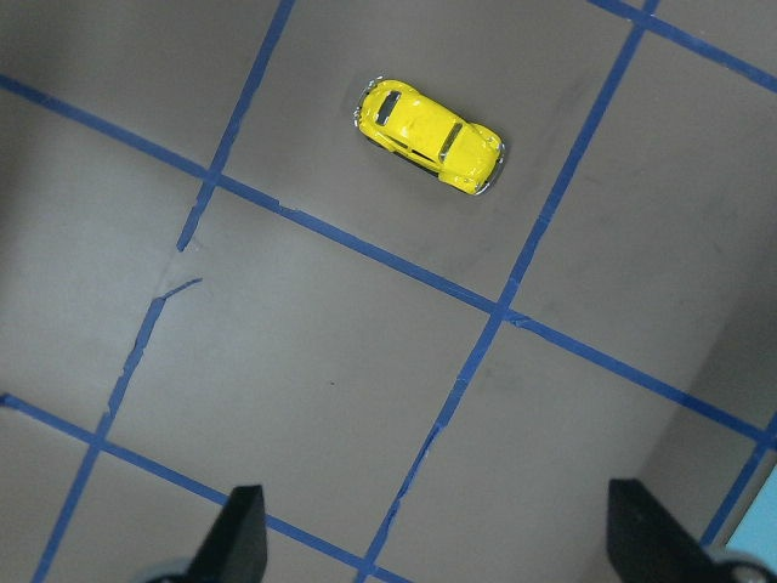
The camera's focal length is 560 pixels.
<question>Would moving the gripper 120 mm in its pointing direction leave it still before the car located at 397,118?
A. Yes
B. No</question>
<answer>A</answer>
